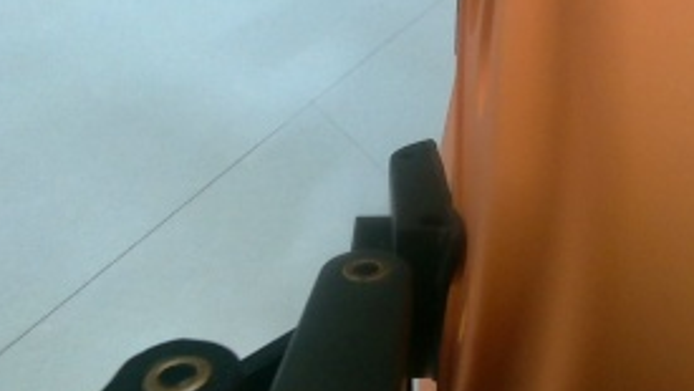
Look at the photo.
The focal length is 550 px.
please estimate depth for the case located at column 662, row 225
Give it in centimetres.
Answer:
About 4.8 centimetres.
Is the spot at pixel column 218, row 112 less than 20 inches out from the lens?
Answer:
Yep.
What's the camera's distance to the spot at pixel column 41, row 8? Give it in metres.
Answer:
About 0.247 metres.
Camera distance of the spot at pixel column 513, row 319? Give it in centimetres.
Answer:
About 6.2 centimetres.
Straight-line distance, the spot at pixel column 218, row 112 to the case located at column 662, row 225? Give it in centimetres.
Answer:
About 23.4 centimetres.
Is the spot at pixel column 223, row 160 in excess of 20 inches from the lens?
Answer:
Nope.
